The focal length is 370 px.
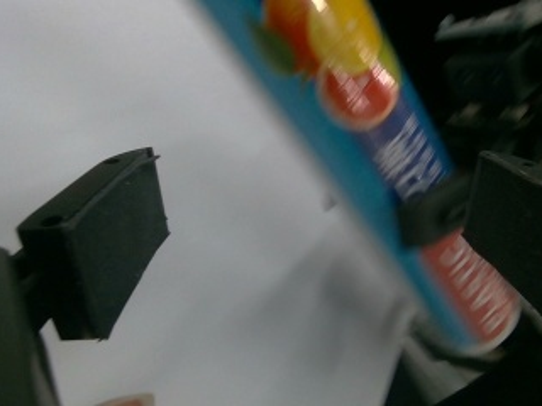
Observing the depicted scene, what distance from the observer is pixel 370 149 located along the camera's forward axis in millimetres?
150

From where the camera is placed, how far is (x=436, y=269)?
0.170 metres

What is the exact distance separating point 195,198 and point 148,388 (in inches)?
5.16

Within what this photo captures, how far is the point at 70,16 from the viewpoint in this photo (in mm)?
314

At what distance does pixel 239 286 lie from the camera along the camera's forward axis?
0.251 metres

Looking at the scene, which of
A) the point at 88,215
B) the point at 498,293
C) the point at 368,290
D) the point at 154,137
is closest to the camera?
the point at 88,215

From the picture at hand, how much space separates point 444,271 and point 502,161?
0.100 meters

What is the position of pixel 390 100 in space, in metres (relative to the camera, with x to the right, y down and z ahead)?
(0.048, -0.041, 0.146)

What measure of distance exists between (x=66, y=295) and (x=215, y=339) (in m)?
0.161

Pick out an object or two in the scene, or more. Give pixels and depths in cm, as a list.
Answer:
- tube [376, 144]: 14.9 cm

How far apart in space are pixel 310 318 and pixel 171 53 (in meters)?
0.287

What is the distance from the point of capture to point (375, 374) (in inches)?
10.87

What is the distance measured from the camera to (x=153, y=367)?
189 mm

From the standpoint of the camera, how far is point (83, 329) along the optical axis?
7.3 cm

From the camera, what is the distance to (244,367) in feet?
0.712

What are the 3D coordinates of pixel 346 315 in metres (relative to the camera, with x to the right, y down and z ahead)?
(0.062, 0.092, 0.295)

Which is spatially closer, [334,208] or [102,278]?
[102,278]

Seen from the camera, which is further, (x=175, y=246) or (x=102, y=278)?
(x=175, y=246)
